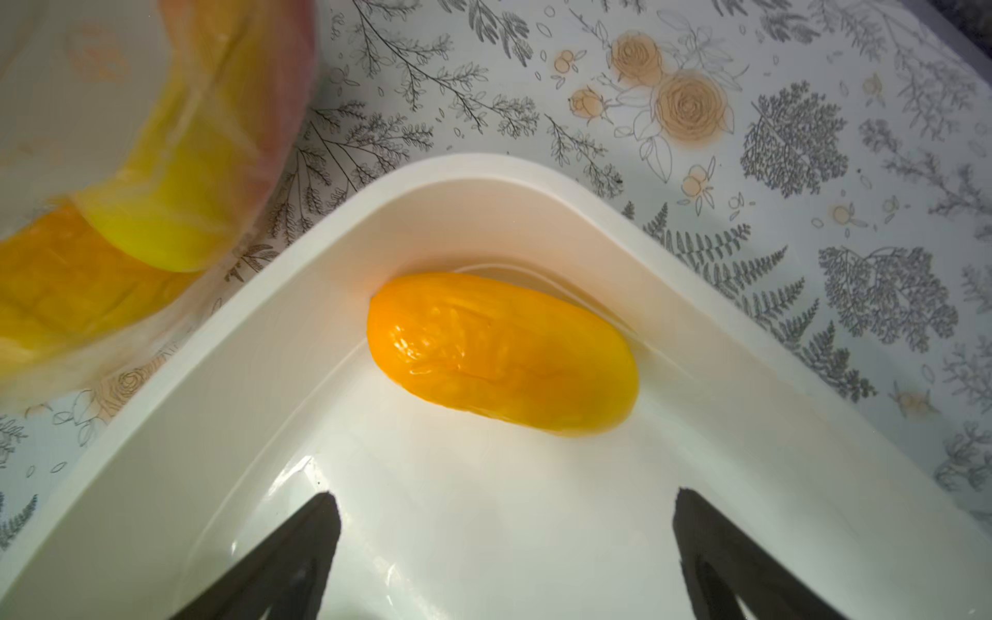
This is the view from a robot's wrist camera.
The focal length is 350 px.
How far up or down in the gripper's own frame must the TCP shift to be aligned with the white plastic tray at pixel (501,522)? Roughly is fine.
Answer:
Down by 3 in.
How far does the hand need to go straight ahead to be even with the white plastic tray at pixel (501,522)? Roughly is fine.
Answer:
Roughly 2 in.
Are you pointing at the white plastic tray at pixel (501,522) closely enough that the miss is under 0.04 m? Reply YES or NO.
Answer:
NO.
